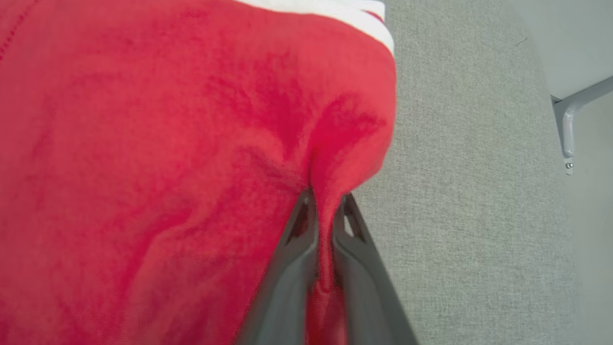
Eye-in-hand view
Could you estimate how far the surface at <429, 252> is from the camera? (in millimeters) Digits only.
188
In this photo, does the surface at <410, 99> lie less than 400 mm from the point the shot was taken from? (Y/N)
Y
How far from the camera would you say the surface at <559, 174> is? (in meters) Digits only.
0.250
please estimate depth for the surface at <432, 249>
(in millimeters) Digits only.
190
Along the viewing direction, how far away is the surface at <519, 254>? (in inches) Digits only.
8.4
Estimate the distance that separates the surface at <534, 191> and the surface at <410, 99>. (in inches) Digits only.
4.9
